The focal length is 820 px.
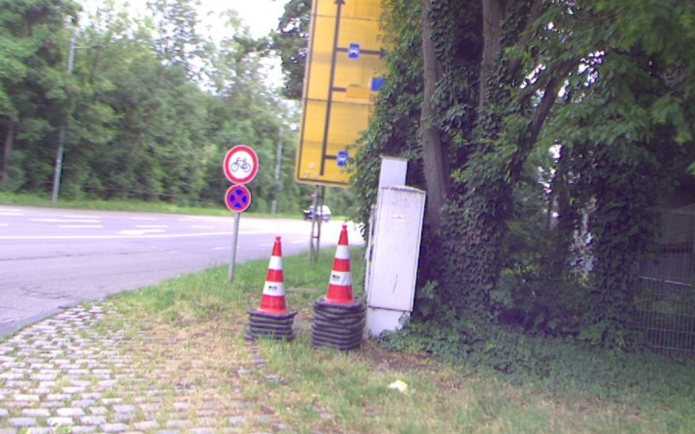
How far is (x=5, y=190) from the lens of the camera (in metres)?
37.3

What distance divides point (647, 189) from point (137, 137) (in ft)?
147

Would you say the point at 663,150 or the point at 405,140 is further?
the point at 405,140

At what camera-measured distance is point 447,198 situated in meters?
9.51

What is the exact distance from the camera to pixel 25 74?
118 feet

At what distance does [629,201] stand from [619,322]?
1.37 metres

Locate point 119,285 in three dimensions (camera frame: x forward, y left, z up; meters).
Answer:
(13.04, 3.53, -1.04)

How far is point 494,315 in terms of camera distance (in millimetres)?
9573

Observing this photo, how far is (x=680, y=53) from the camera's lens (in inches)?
211

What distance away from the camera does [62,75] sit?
124 feet

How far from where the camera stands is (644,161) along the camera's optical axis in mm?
9378

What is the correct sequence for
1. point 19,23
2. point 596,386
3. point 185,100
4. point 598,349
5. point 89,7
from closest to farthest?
point 596,386 < point 598,349 < point 19,23 < point 89,7 < point 185,100

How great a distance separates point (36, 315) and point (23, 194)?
110 feet

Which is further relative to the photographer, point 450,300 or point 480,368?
point 450,300

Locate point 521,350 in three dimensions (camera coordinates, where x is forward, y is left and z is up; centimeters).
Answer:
(878, -187, -138)

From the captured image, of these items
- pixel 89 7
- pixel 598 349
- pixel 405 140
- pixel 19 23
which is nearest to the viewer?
pixel 598 349

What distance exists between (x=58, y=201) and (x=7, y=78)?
628cm

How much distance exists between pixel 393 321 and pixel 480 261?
1.46 m

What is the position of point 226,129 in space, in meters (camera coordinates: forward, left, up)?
(67.58, 9.75, 6.85)

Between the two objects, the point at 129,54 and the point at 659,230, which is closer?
the point at 659,230

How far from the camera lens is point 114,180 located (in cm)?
4889

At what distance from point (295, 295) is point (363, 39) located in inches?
348

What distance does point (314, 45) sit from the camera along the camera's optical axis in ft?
66.6
